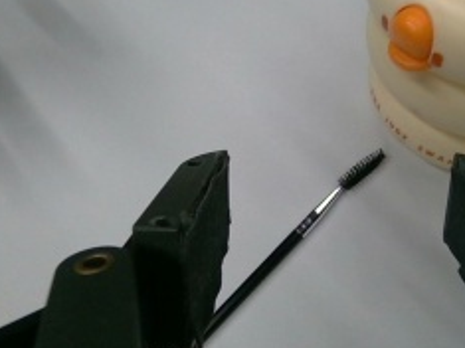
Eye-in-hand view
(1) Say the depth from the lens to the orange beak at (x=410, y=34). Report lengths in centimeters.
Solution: about 13.0 cm
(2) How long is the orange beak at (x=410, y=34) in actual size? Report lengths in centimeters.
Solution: about 2.0 cm
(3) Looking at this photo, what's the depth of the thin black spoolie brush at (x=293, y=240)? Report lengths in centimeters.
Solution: about 20.0 cm
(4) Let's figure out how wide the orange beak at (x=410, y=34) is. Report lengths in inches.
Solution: about 0.5 in
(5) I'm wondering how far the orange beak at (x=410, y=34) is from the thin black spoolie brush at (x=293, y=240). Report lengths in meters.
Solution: about 0.110 m
